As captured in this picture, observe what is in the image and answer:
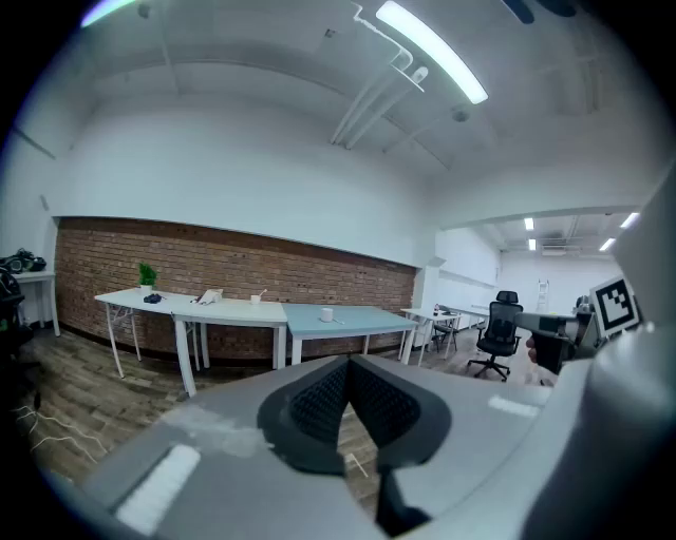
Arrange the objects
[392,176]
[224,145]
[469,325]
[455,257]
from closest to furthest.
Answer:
[224,145]
[392,176]
[455,257]
[469,325]

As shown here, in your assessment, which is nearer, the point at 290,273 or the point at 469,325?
the point at 290,273

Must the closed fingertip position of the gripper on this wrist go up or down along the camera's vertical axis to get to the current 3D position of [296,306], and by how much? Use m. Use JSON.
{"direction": "down", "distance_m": 0.260}

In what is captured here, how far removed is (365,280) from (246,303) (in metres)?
1.386

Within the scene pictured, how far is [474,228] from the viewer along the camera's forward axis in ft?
10.682

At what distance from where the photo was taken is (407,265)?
7.224 feet

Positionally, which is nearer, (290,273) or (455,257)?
(290,273)

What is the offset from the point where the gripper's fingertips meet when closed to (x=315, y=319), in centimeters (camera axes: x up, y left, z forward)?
(-29.1, 20.8, 108.4)

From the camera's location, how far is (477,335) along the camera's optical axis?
3.078 m

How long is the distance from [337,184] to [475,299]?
4675 millimetres

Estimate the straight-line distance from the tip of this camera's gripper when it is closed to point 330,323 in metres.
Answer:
1.083

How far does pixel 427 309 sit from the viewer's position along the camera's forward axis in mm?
2229

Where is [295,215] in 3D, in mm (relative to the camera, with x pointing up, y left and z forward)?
(577, 450, 1473)

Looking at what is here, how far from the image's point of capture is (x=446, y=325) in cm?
225.3

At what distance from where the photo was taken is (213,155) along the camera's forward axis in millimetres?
1057

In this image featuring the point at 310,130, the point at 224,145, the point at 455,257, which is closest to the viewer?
the point at 224,145

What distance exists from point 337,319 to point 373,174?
70.91 inches

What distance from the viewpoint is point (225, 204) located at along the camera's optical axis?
118.2 centimetres

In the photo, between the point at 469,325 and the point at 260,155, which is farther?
the point at 469,325

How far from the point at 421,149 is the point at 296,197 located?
183.6cm

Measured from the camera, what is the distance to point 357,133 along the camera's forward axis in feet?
4.668

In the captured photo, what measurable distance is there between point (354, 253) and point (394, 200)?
96.1 centimetres

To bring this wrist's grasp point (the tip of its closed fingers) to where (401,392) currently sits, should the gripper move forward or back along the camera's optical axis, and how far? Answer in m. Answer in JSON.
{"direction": "back", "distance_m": 0.049}

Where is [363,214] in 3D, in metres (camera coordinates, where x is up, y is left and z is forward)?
(0.710, -0.267, 1.807)

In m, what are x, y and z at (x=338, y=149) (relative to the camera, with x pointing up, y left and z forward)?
(1.487, 0.033, 1.602)

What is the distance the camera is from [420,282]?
7.686ft

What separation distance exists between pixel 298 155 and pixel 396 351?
289.6cm
